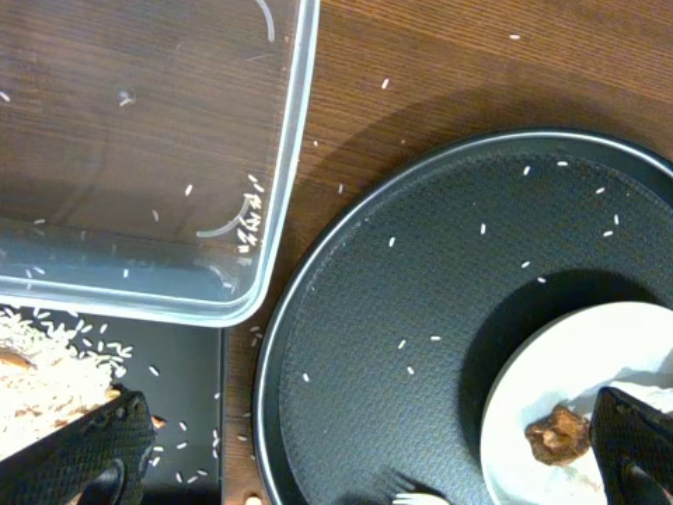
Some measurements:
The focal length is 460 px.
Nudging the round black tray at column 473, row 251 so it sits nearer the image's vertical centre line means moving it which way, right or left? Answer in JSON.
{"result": "left"}
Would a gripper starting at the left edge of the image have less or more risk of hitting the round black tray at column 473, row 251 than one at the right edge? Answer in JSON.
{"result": "less"}
